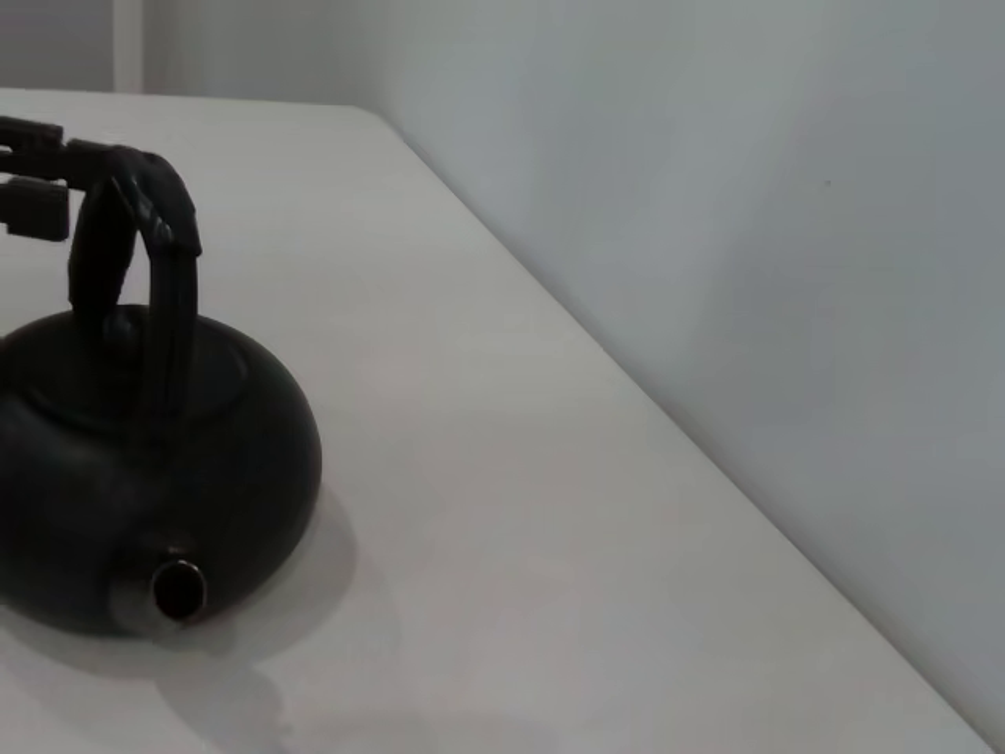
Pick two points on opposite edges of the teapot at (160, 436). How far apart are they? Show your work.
True size ≈ 14.0 cm
Endpoints: (160, 157), (160, 635)
Size in the image = 635 - 157 = 478 px
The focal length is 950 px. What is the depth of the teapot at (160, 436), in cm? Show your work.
Distance from the camera = focal length · true size / size in the image = 950 · 14.0 / 478 = 27.8 cm
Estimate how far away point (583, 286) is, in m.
0.588
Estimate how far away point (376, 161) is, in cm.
71.0
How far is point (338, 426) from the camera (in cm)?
45.6
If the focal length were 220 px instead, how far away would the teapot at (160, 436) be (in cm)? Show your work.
Distance from the camera = focal length · true size / size in the image = 220 · 14.0 / 478 = 6.4 cm
